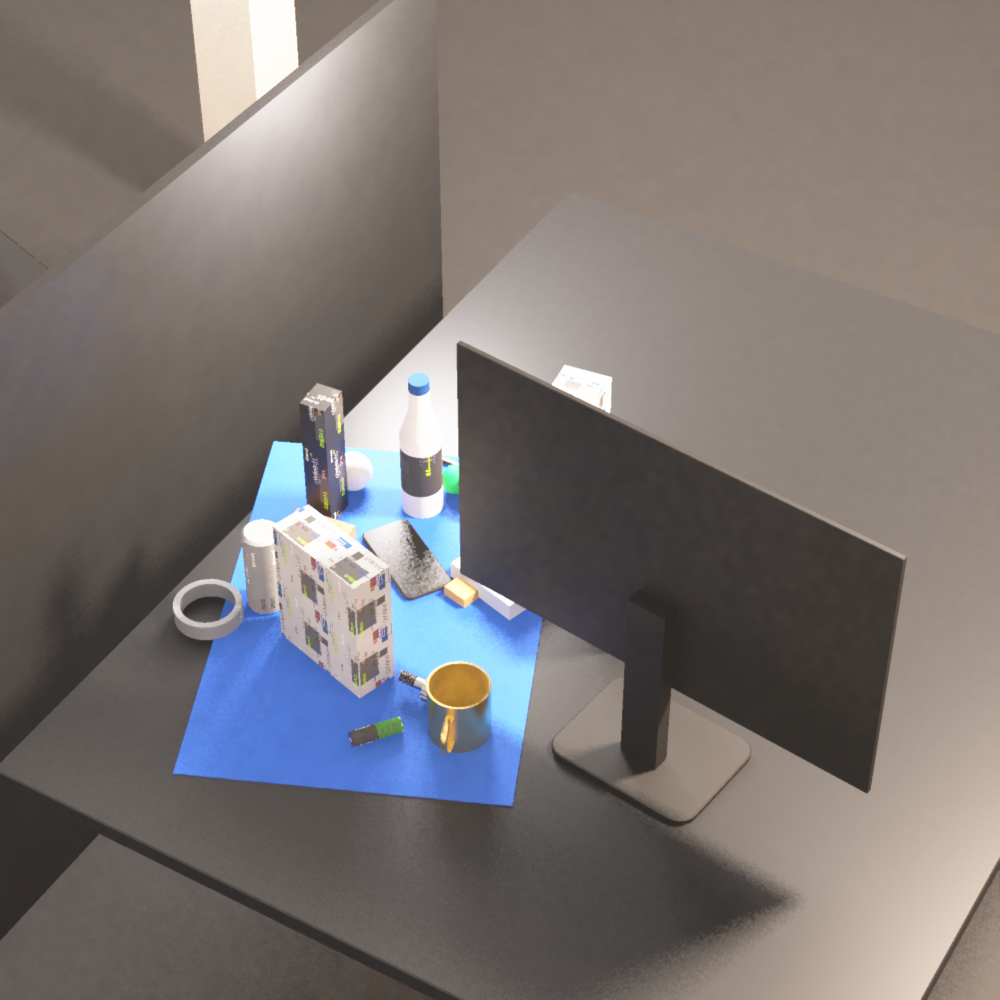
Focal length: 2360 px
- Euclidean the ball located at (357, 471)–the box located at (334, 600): 0.4 m
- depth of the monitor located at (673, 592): 2.8 m
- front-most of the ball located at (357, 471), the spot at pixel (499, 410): the spot at pixel (499, 410)
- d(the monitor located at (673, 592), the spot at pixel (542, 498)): 0.2 m
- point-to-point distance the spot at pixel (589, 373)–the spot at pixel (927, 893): 0.9 m
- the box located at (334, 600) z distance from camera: 3.0 m
